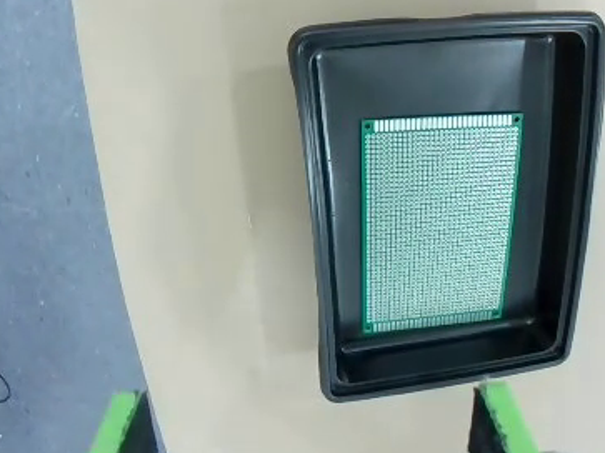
Which is closer: the spot at [47, 94], the spot at [367, 445]? Tell me briefly. -> Going with the spot at [367, 445].
Tell me the distance from the camera to the spot at [94, 82]. In inches, please. Tell me briefly. -> Roughly 10.1 inches.
camera to the spot at [37, 397] distance pls
In inches, please. Tell me briefly. -> About 56.2 inches from the camera.
I need the actual distance from the spot at [47, 94] to the spot at [367, 445], not the on-screen one. In inches, please. Tell me briefly. -> Just about 38.4 inches.
How far is the spot at [239, 164] from me, looking through this camera? In inches, please. Tell me briefly. -> 11.0 inches from the camera.
Please tell me the depth of the spot at [180, 39] as seen from the camera. In inches, please. Tell me briefly. -> About 9.9 inches.
Estimate the camera's range to the spot at [230, 377]. In inches, please. Tell me briefly. -> Maybe 13.2 inches.
